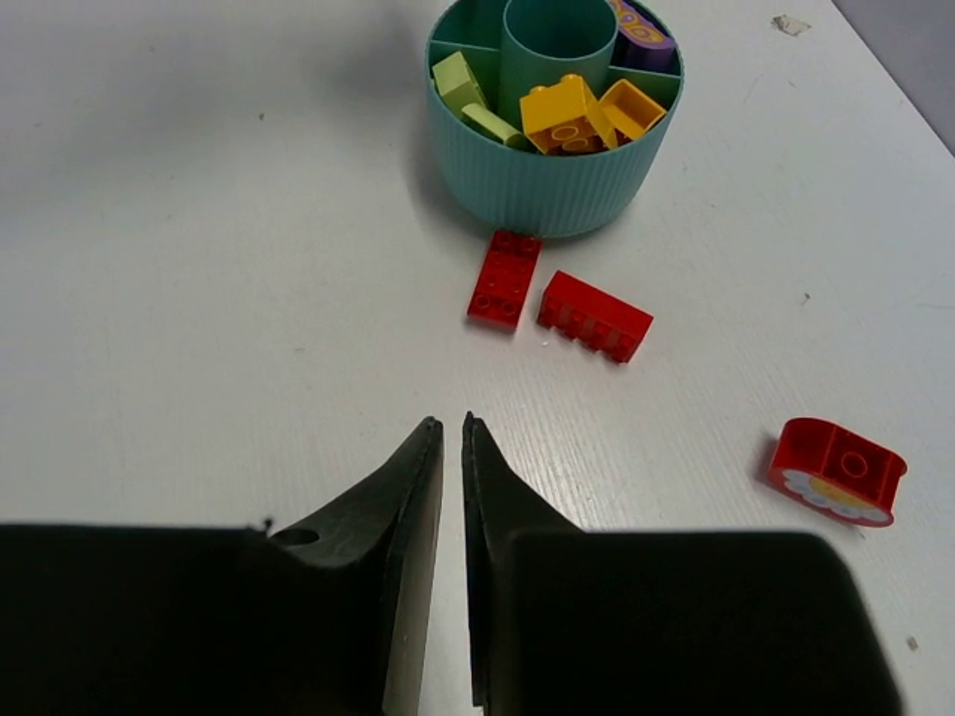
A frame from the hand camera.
estimated width of the orange lego at (564, 120) = 42 millimetres
depth to the teal cup at (548, 197) = 338 millimetres
farther one between the small green brick at (455, 82) and the orange lego at (564, 120) = The small green brick
direct distance the orange lego at (564, 120)–the small green brick at (455, 82) = 81 millimetres
